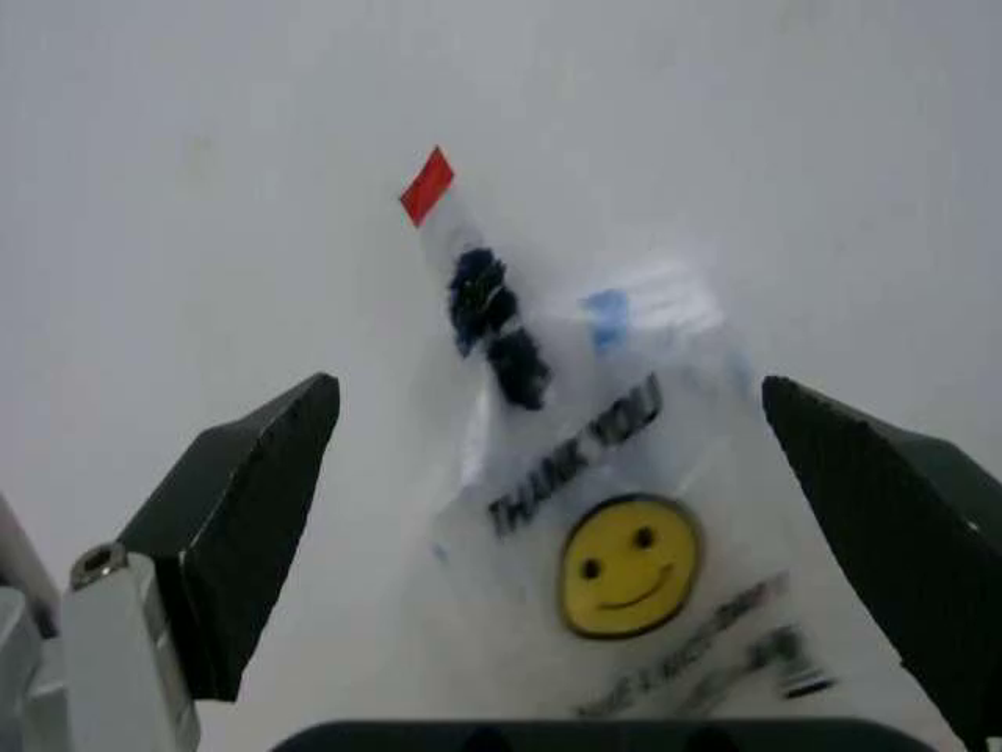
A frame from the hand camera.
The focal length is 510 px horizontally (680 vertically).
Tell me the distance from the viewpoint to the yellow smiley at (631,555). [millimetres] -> 413 mm.
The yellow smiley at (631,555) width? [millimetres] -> 110 mm.
